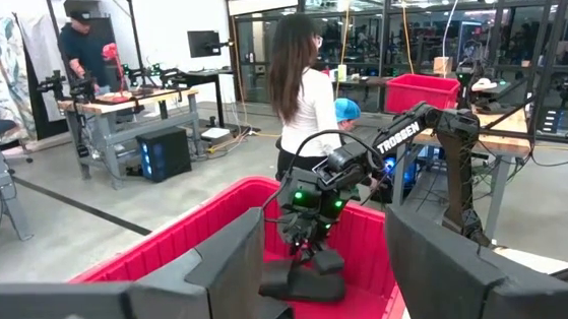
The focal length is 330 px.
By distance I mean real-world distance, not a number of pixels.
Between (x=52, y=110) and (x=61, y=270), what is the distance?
3527 mm

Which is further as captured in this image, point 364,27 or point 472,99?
point 364,27

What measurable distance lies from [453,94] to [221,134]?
9.822 ft

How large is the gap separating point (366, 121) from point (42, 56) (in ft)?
14.337

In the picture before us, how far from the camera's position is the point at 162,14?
4714 millimetres

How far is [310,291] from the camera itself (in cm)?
71.5

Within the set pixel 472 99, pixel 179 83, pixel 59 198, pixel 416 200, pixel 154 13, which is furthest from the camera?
pixel 154 13

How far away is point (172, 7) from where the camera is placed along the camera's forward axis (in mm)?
4826

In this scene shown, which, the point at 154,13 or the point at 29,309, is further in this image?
the point at 154,13

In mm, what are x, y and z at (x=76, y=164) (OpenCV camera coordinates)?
(-2531, 57, 4104)

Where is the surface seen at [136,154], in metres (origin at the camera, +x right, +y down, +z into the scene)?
(-1.575, -0.048, 3.587)

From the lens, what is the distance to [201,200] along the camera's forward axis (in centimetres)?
307.4

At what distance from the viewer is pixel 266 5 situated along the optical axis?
5589mm

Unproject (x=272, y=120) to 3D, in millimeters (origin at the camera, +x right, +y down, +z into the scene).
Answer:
(-182, -665, 5648)

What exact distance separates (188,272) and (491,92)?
2664mm

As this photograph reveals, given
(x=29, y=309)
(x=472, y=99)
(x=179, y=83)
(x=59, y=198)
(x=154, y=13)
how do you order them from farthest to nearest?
1. (x=154, y=13)
2. (x=179, y=83)
3. (x=59, y=198)
4. (x=472, y=99)
5. (x=29, y=309)

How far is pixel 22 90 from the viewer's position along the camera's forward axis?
4.291 meters

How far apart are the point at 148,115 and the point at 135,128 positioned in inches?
21.79

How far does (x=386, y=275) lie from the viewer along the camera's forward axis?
704 mm

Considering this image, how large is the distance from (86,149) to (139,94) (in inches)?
33.99

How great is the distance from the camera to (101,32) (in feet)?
11.354

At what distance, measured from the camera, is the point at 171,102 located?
421.0 centimetres

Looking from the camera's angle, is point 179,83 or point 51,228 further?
point 179,83
